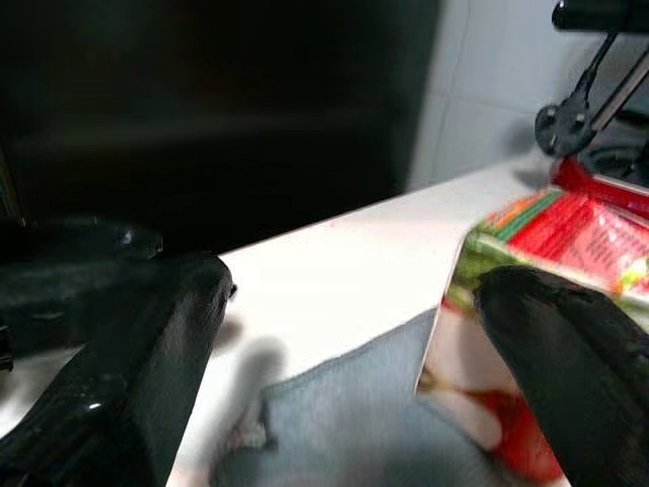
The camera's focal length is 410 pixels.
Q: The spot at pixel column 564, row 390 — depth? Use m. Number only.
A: 0.073
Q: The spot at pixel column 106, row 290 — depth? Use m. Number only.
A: 0.120
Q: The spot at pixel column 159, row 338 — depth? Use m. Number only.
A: 0.067
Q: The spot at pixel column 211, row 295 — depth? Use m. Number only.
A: 0.093
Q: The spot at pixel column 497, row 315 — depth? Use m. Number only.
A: 0.095
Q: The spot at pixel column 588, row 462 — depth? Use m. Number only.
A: 0.068
